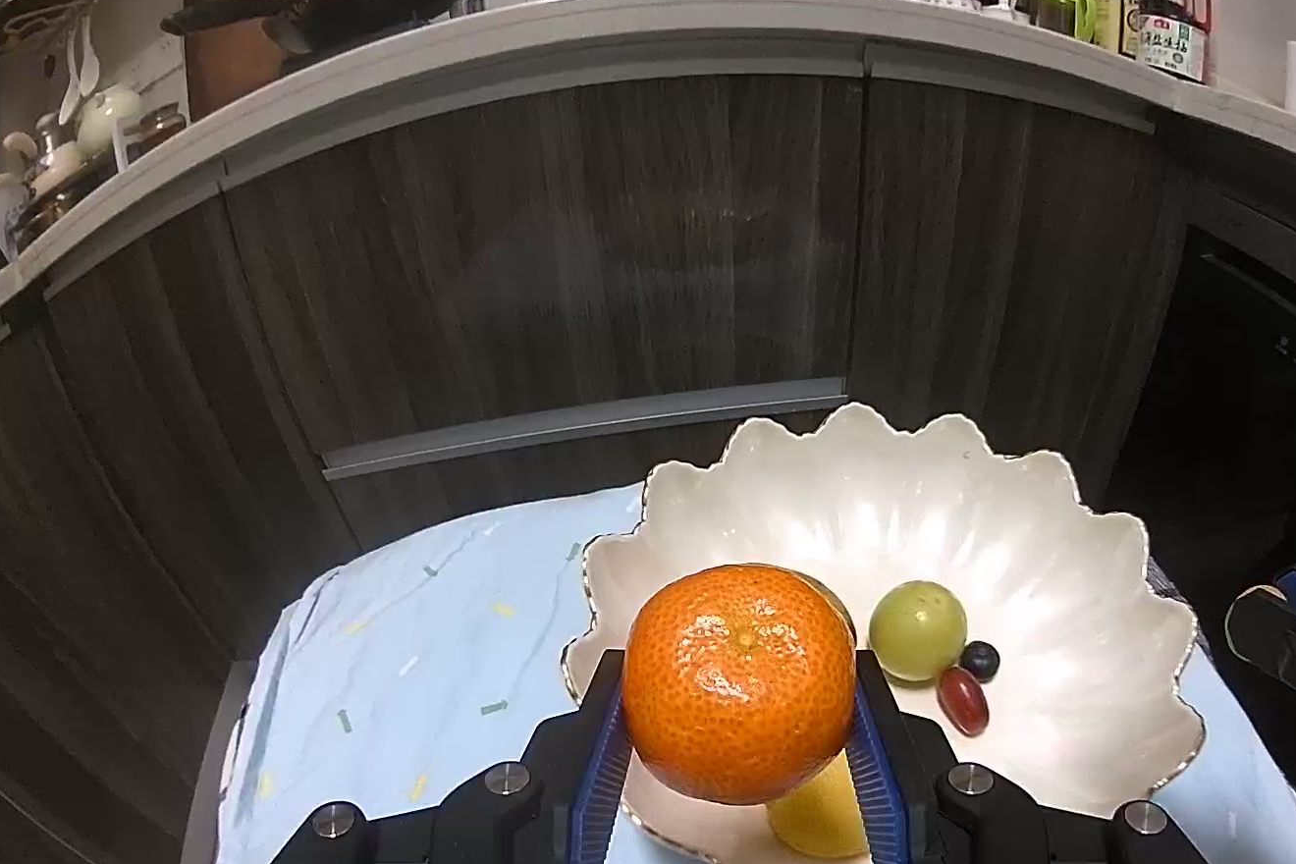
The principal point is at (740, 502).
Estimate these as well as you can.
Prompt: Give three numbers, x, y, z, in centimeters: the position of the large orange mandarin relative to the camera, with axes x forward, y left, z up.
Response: (9.5, -0.1, -2.3)

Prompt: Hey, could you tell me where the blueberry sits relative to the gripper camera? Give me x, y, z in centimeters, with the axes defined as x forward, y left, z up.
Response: (27.2, -11.9, -7.1)

